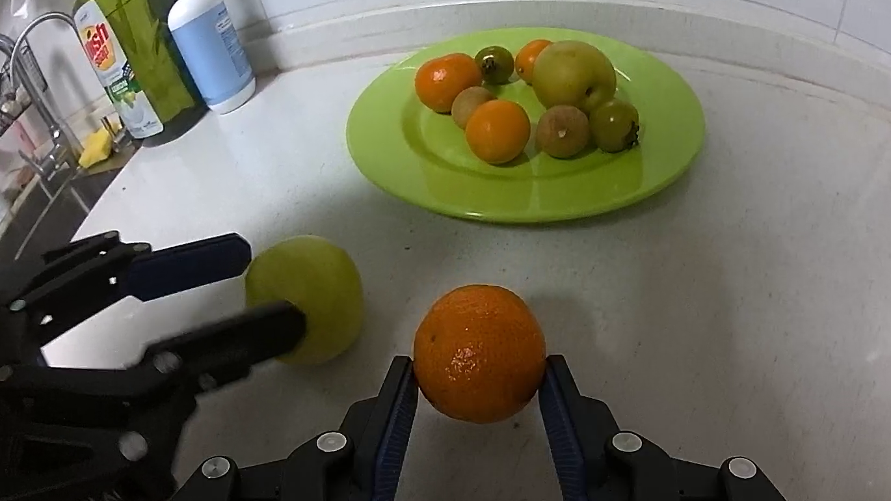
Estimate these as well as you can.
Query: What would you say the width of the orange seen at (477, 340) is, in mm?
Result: It's about 37 mm across.
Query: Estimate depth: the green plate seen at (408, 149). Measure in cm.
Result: Around 22 cm.
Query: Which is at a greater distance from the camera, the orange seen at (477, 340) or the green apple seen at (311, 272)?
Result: The green apple is further away.
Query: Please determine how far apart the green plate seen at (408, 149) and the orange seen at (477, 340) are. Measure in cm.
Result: I get 15 cm.
